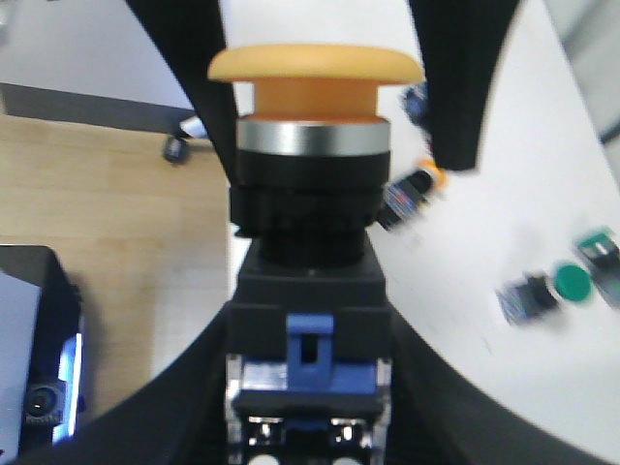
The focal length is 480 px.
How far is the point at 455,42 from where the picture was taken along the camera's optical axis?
0.128 metres

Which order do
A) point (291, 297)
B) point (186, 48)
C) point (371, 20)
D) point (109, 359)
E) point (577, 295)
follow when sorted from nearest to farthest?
point (291, 297)
point (186, 48)
point (577, 295)
point (371, 20)
point (109, 359)

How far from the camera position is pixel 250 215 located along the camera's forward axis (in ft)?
0.290

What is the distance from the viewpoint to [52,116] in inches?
49.56

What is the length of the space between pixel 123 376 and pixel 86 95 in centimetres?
69.1

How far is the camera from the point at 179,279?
1.197 m

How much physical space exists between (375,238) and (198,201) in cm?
93.0

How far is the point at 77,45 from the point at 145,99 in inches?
8.60

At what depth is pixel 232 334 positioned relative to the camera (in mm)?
81

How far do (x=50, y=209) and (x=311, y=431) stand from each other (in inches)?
49.29

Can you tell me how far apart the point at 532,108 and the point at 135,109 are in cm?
102.2

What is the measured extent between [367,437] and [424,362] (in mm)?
16

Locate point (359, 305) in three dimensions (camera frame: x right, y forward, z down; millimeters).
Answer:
(9, 82, 15)

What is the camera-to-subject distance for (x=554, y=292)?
422 millimetres

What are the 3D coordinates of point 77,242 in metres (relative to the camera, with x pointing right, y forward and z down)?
(-0.550, 1.154, 0.051)

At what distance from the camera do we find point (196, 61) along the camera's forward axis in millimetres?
145

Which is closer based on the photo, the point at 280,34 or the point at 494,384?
the point at 494,384

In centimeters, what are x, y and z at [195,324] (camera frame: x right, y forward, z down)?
(-27.3, 116.6, 25.1)

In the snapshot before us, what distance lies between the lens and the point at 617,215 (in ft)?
1.906

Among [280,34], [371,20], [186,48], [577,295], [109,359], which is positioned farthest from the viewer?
[109,359]

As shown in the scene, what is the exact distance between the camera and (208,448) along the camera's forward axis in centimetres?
5.9

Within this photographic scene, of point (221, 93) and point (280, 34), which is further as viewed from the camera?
point (280, 34)

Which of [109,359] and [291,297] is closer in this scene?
[291,297]
